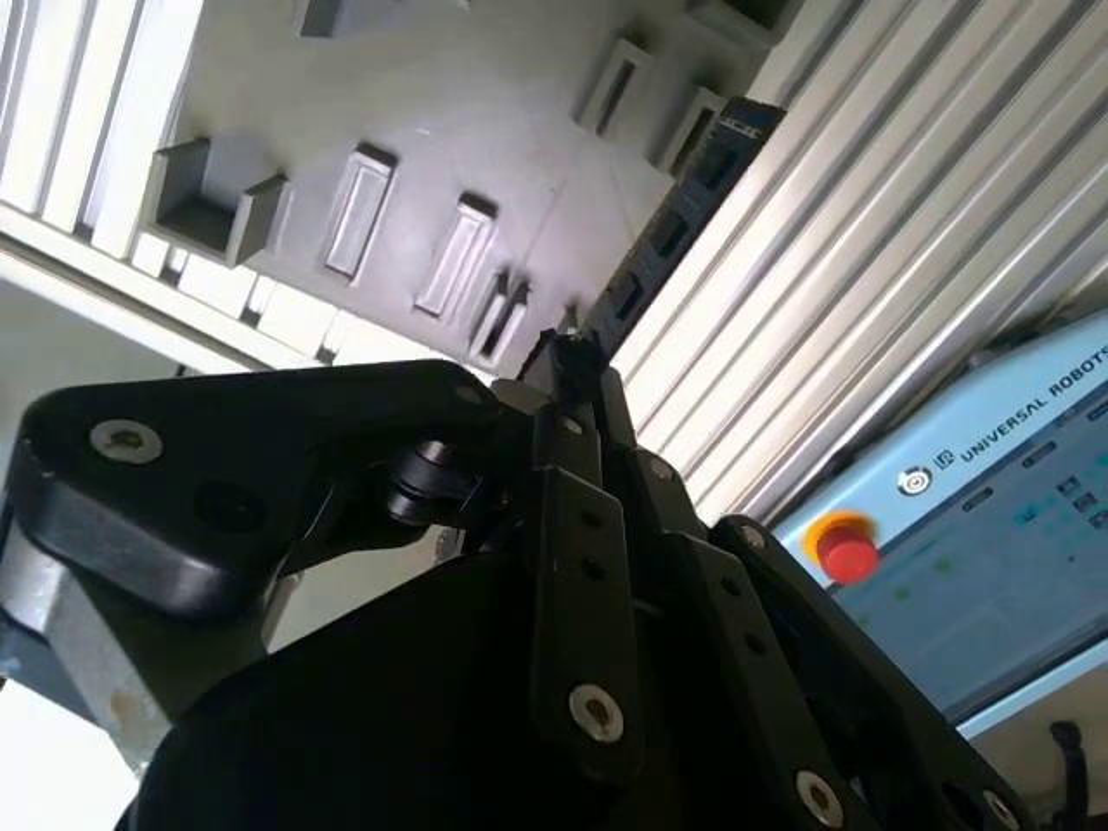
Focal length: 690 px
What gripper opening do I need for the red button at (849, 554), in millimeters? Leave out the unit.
30
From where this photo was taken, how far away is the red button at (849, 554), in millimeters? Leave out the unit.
346
